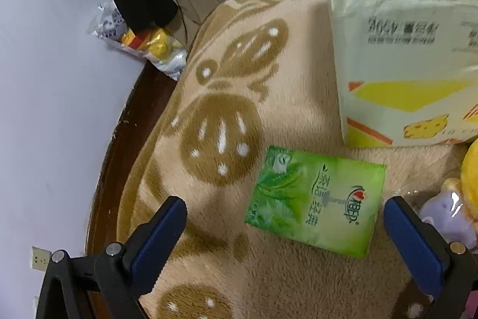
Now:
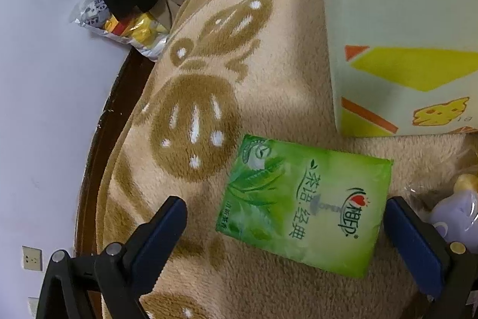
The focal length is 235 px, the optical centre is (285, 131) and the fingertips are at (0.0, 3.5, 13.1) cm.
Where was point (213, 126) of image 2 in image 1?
[238, 139]
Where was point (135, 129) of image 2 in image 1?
[165, 139]
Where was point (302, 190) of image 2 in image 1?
[316, 188]
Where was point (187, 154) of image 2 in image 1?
[215, 162]
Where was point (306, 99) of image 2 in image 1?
[319, 117]
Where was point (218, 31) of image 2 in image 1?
[241, 55]
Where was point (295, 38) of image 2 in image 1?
[310, 64]
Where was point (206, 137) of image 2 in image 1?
[232, 148]
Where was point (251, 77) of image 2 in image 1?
[271, 97]
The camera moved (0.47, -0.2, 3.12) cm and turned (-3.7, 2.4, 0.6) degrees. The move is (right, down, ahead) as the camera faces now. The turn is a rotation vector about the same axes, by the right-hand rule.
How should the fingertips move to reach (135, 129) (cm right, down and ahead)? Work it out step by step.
Same point in image 1: (165, 139)
Lens distortion: too large to triangulate
Depth ≈ 18.6 cm
Right of the camera ≈ -14.0 cm
Down from the camera ≈ -0.1 cm
From the fingertips = (right, down, depth) − fingertips = (-14.0, -0.1, 18.6) − (0.0, 3.5, 13.1) = (-14.0, -3.6, 5.5) cm
Between the fingers? no
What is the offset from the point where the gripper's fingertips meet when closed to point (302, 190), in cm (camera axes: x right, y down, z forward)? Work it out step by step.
Same point in image 1: (316, 188)
Lens distortion: small
Corrected for the turn = (316, 188) rotated by (3.7, -2.4, -0.6) degrees = (306, 172)
Parallax in y = 172 − 190 = -18 px
Pixels from centre = 172 − 131 = 41 px
Depth = (focal length × move down − pixels from centre × move ahead) / parallax = (235 × (-0.2) − 41 × 3.12) / (-18) = (-47 − 127.92) / (-18) = -174.92 / (-18) = 9.7 cm
Right of the camera = (x − centre x) × depth / focal length = (302 − 285) × 9.7 / 235 = 0.7 cm
Down from the camera = (y − centre y) × depth / focal length = (190 − 131) × 9.7 / 235 = 2.4 cm
From the fingertips = (right, down, depth) − fingertips = (0.7, 2.4, 9.7) − (0.0, 3.5, 13.1) = (0.7, -1.1, -3.4) cm
Between the fingers? no
